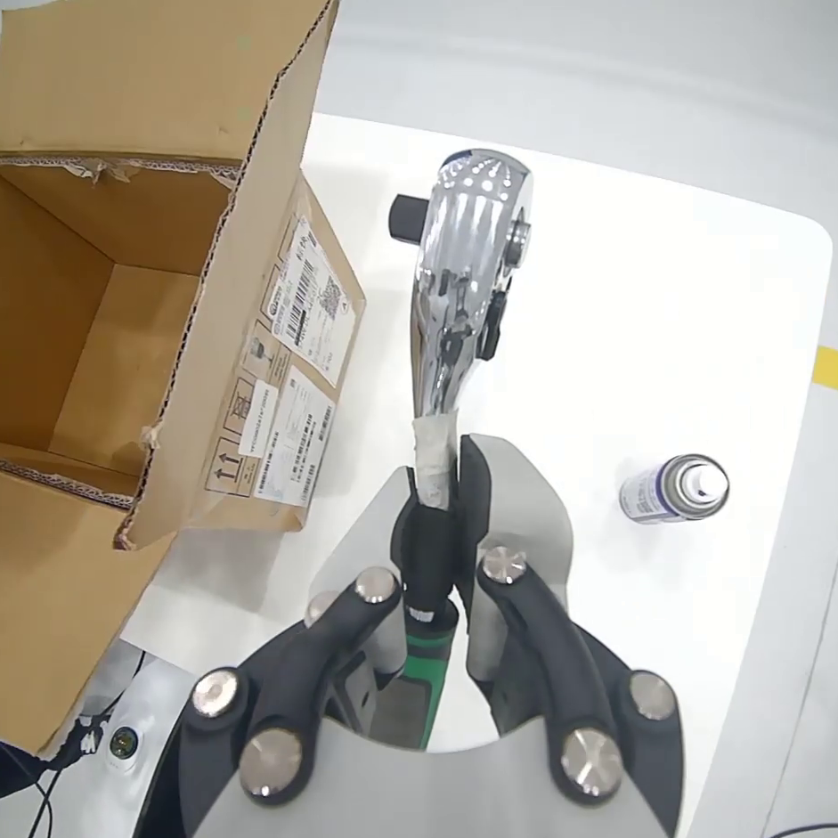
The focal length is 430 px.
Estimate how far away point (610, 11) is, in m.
1.195
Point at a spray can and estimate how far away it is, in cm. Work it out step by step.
Pixel: (673, 490)
Edge pixels: (671, 457), (676, 522)
Size in the image = √((676 - 671)² + (522 - 457)²) = 65 px
Actual size ≈ 4.4 cm
Depth = focal length × actual size / size in the image = 430 × 4.4 / 65 = 29.1 cm
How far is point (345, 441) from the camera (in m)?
0.407
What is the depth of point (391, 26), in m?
1.253
